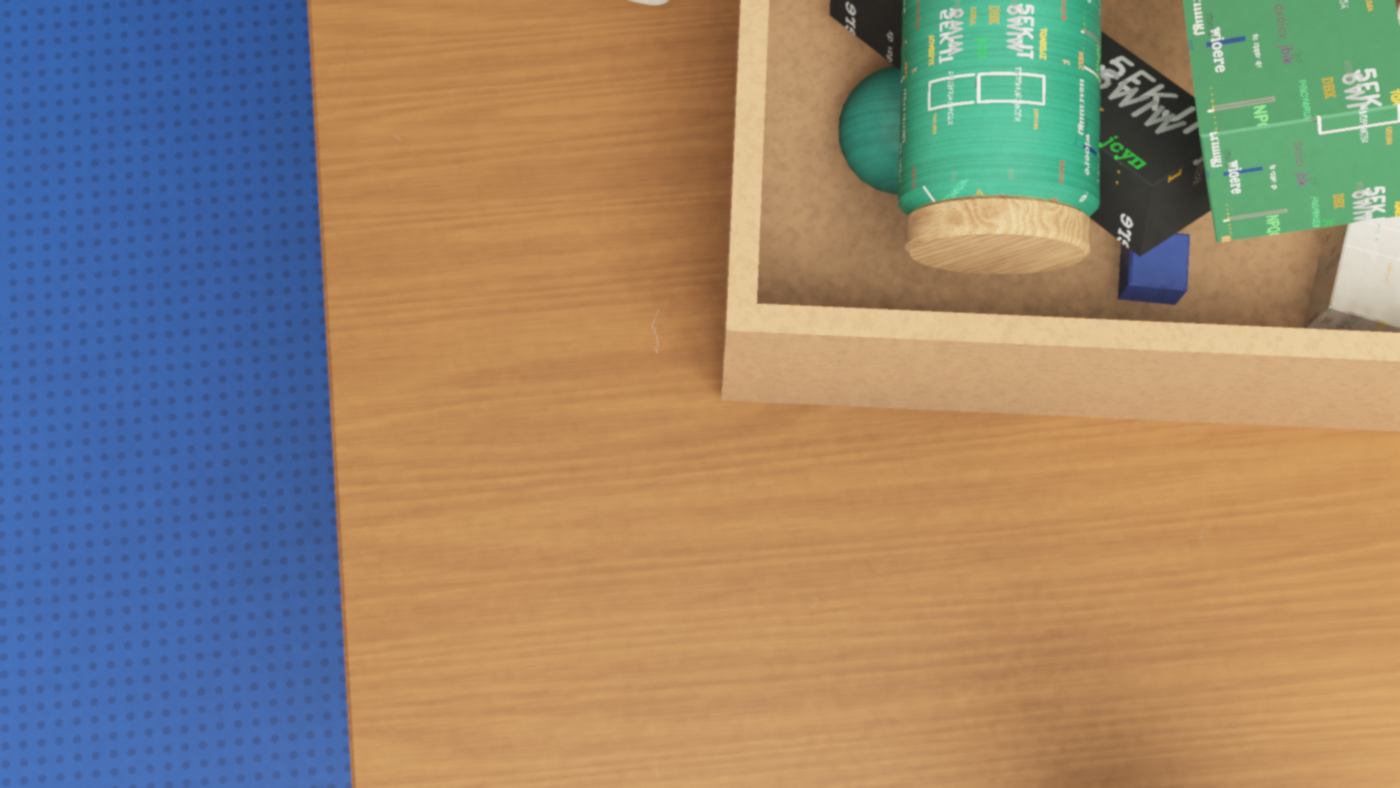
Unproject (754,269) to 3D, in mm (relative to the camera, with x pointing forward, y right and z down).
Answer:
(820, 21, -48)

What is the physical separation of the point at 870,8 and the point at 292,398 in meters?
0.81

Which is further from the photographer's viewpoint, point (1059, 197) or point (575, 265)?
point (575, 265)

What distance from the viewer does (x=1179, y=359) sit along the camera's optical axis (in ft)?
2.71

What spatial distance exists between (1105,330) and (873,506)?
0.15 metres

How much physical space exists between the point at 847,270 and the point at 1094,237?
112 mm

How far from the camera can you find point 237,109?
1.65 metres

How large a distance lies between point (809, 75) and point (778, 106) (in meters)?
0.02

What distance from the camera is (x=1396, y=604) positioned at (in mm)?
913

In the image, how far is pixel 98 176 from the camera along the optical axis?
1636mm

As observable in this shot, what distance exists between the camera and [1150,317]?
938 mm

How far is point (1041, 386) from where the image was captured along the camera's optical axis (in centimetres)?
88.0

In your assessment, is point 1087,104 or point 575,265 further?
point 575,265

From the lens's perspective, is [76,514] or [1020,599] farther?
[76,514]

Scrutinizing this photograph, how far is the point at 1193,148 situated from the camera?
32.14 inches

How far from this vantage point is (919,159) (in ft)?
2.66

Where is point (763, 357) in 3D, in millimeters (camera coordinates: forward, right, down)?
(853, 26, -15)

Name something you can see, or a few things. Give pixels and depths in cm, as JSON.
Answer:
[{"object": "block", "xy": [1155, 272], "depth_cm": 91.6}]
